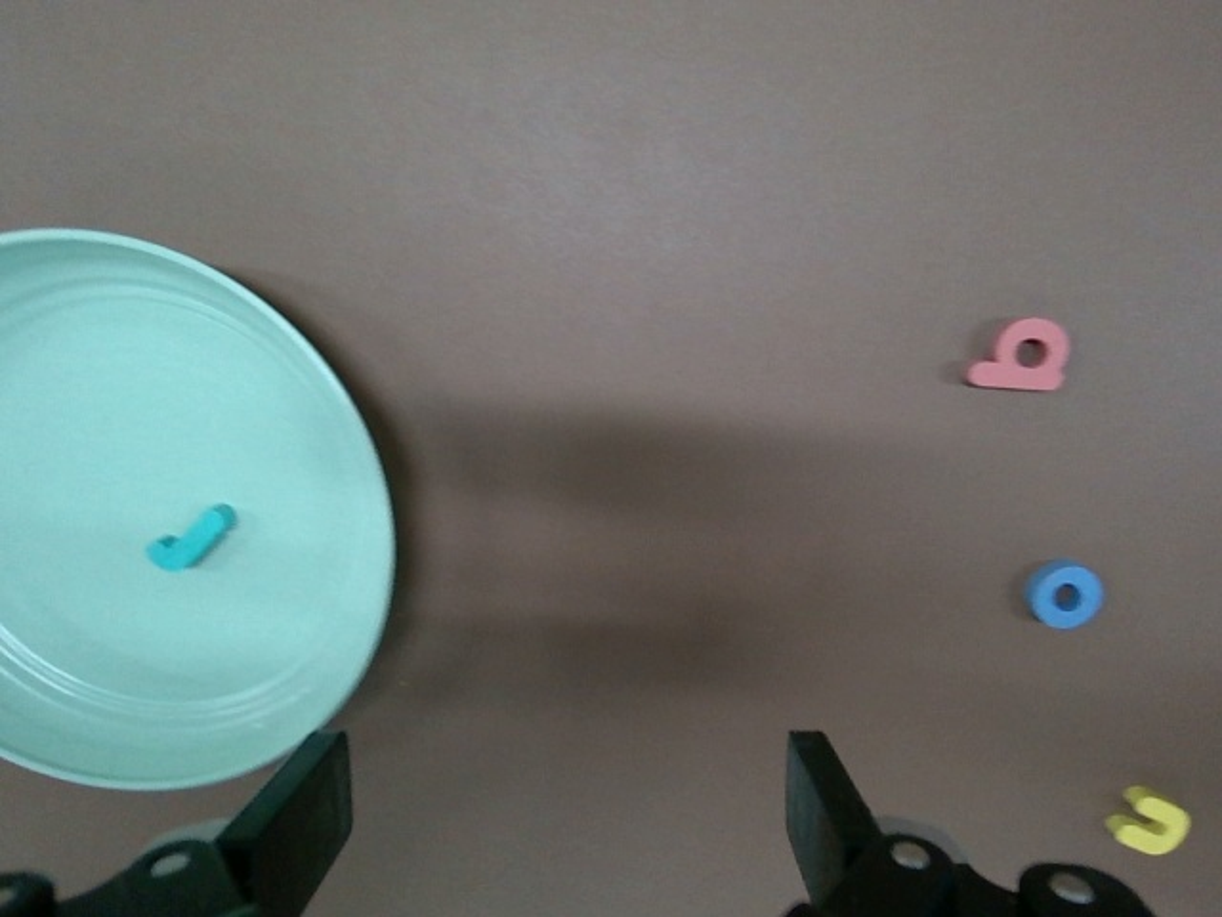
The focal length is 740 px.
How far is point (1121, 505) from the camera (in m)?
0.274
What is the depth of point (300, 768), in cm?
13.1
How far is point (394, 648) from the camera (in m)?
0.287
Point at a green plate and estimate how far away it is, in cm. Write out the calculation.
Location: (365, 575)
Edge pixels: (197, 262), (197, 786)
Span in pixels = 786 − 262 = 524 px
Physical span ≈ 18.5 cm
Distance = focal length × physical span ÷ span in pixels = 740 × 18.5 ÷ 524 = 26.1 cm
